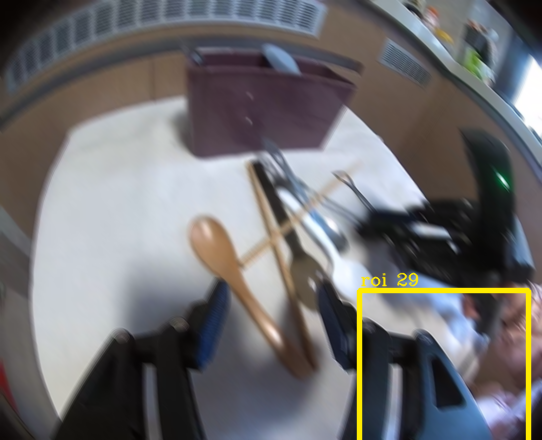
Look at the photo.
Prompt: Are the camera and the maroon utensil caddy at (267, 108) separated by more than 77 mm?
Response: yes

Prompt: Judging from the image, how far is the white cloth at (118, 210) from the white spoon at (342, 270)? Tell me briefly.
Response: Just about 213 mm.

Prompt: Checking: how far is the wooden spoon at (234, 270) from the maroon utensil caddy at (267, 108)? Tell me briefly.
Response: Straight line: 154 mm.

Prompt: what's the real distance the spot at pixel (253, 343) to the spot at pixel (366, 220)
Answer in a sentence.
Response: The distance is about 149 mm.

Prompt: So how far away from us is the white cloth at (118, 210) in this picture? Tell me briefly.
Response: About 156 mm from the camera.

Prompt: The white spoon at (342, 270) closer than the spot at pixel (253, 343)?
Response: no

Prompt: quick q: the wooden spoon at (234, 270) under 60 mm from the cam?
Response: no

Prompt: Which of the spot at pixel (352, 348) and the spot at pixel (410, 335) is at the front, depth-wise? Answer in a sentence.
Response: The spot at pixel (352, 348) is nearer.

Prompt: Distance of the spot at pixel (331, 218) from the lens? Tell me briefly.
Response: Estimated at 204 mm.

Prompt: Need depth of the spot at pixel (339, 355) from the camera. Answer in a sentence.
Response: I'd say 68 mm.

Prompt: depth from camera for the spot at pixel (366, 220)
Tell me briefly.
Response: Maybe 190 mm.

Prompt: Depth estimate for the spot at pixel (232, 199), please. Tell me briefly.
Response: Depth: 191 mm.

